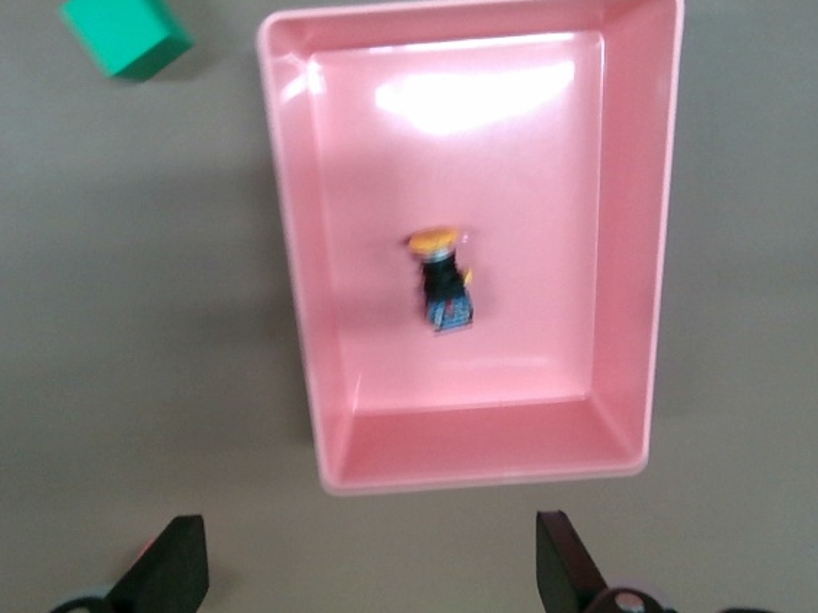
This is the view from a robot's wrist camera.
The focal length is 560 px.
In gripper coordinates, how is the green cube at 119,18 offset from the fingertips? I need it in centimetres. The gripper should go 17.3 centimetres left, 22.8 centimetres up and 22.4 centimetres forward.
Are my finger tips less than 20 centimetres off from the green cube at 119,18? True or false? False
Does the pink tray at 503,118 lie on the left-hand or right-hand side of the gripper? Confirmed: right.
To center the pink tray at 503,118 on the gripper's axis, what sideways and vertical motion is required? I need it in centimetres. In the gripper's own frame, pointing the fingers straight at the pink tray at 503,118 calls for a shift of 8.5 centimetres right and 17.8 centimetres up.
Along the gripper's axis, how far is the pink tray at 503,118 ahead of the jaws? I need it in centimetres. Around 28.0 centimetres to go.
